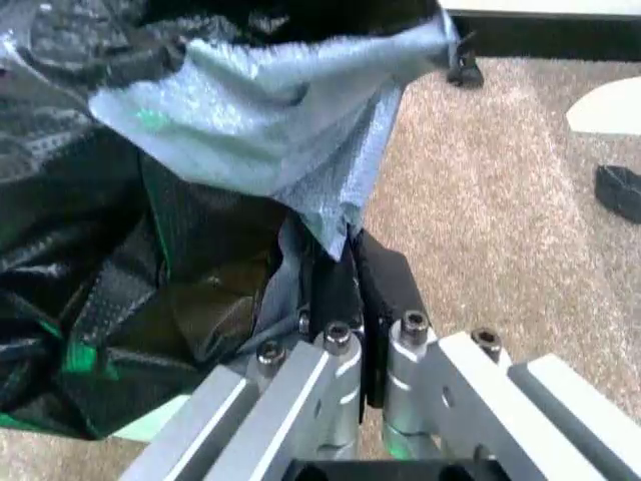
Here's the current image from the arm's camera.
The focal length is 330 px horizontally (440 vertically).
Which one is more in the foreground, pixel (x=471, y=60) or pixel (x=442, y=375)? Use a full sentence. Depth-wise, of pixel (x=471, y=60) and pixel (x=442, y=375), the nearer is pixel (x=442, y=375).
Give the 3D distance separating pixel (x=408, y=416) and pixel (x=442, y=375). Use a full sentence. The distance from pixel (x=408, y=416) to pixel (x=442, y=375) is 1.9 centimeters.
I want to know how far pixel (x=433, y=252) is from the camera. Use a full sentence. The camera is separated from pixel (x=433, y=252) by 36.6 centimeters.
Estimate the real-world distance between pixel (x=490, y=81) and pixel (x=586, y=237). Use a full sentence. The Euclidean distance from pixel (x=490, y=81) to pixel (x=586, y=237) measures 21.0 centimeters.
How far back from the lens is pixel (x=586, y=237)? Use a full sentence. The camera sees pixel (x=586, y=237) at a depth of 37.4 centimeters.
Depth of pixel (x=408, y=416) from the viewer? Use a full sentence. Measured from the camera, pixel (x=408, y=416) is 9.0 centimeters away.
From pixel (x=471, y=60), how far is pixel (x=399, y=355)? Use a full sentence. Pixel (x=399, y=355) lies at a distance from pixel (x=471, y=60) of about 47.5 centimeters.
